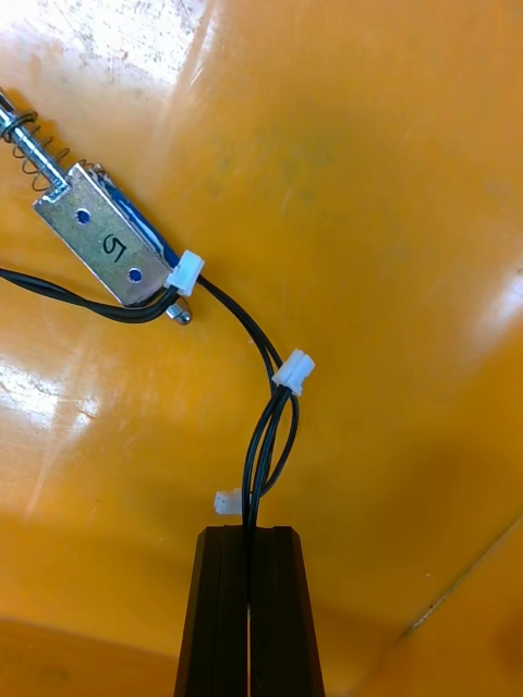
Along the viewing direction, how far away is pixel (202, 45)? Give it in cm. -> 8.8 centimeters or so.
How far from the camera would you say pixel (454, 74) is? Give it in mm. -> 92 millimeters or so.
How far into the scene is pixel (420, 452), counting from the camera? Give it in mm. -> 133 millimeters, roughly.
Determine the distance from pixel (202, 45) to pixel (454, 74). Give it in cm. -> Around 5.5 centimeters, point to point.
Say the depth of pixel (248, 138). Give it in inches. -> It's 3.8 inches away.
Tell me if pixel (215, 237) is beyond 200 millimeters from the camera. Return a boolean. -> false
